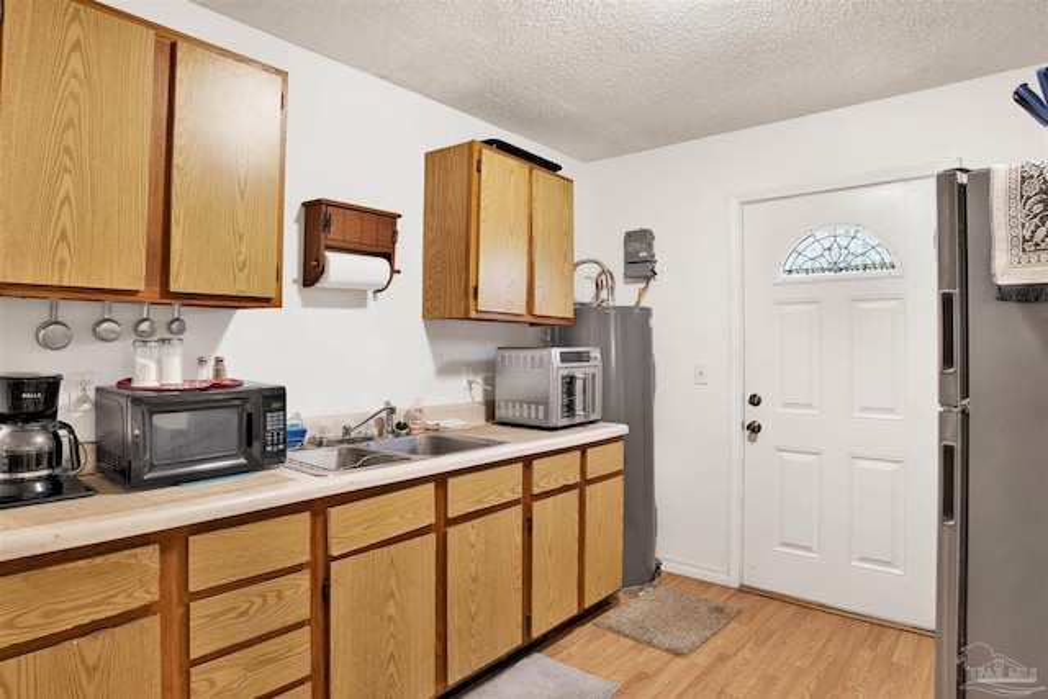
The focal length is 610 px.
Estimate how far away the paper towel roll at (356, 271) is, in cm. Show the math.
Opposite edges: (323, 269), (390, 276)
Physical size ~ 26.9 cm
Apparent size = sqrt((390 - 323)**2 + (276 - 269)**2) = 67 px
Distance = focal length * physical size / apparent size = 610 * 26.9 / 67 = 244.9 cm
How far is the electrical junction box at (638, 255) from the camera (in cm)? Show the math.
Opposite edges: (640, 228), (640, 282)
Physical size ~ 32.6 cm
Apparent size = 282 - 228 = 54 px
Distance = focal length * physical size / apparent size = 610 * 32.6 / 54 = 368.3 cm
